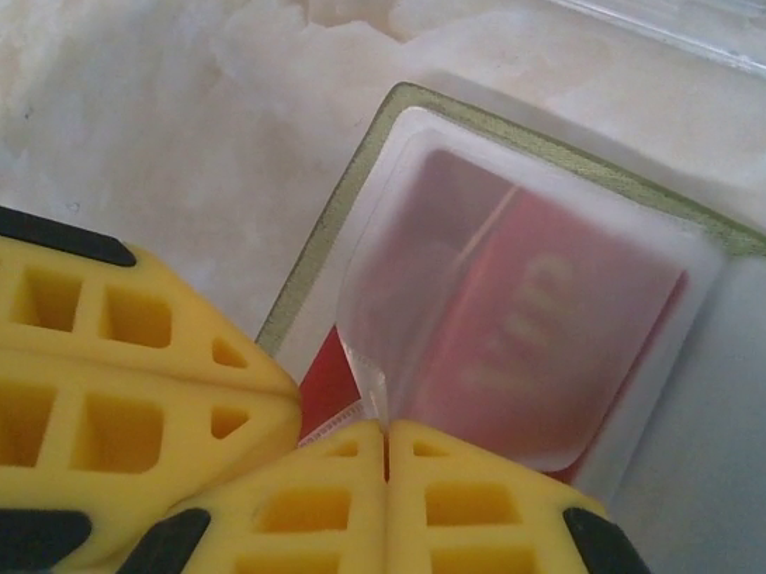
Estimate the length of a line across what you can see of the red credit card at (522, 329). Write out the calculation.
Actual size ≈ 3.7 cm
Opposite edges: (453, 295), (622, 380)
Size in the image = √((622 − 453)² + (380 − 295)²) = 189 px
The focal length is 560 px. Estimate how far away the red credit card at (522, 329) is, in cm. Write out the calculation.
Distance from the camera = focal length × actual size / size in the image = 560 × 3.7 / 189 = 11.0 cm
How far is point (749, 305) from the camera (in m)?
0.10
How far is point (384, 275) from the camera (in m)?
0.13
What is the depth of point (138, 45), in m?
0.20
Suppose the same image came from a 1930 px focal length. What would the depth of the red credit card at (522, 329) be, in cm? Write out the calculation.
Distance from the camera = focal length × actual size / size in the image = 1930 × 3.7 / 189 = 37.8 cm
